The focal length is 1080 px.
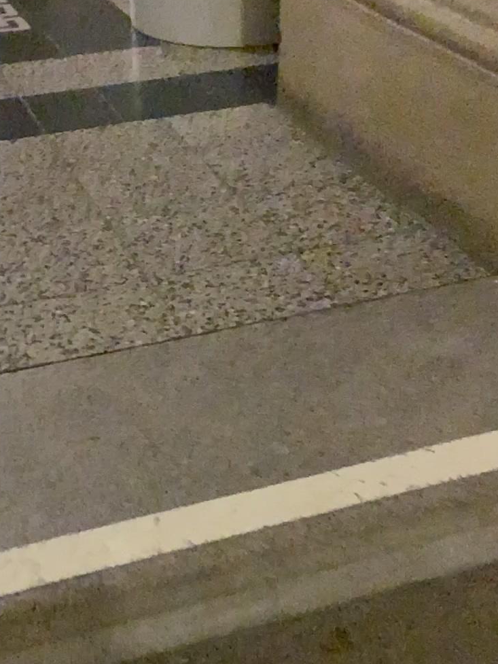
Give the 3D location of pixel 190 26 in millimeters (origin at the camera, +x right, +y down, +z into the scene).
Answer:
(-117, -608, 2188)

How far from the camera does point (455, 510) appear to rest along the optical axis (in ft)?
3.38

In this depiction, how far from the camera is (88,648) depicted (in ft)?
3.25

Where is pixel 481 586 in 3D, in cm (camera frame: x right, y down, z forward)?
(24, 26, 113)

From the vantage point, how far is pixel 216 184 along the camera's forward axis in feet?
5.40

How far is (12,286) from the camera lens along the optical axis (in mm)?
1361

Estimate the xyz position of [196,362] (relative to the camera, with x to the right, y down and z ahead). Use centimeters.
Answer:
(-6, 3, 120)

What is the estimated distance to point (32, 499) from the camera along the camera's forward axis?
3.27 feet

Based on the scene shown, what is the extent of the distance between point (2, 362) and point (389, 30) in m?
0.72

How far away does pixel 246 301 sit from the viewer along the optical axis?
52.8 inches

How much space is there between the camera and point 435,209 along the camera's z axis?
59.1 inches

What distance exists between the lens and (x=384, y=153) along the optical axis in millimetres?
1593

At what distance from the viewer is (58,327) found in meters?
1.27

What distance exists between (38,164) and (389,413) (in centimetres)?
84
